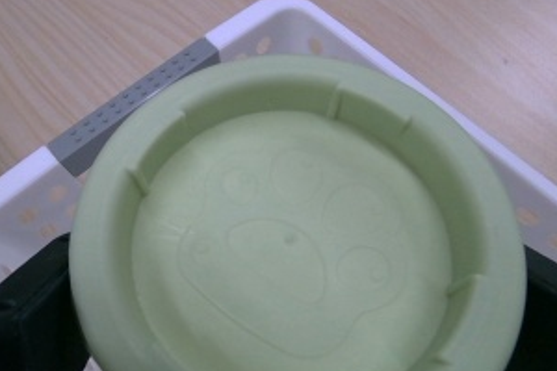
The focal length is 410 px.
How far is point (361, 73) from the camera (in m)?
0.08
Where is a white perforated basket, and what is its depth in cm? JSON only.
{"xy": [19, 212], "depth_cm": 15.6}
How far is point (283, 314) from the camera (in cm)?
6.8
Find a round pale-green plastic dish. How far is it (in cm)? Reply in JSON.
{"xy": [297, 268], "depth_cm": 7.1}
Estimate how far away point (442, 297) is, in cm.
6.9
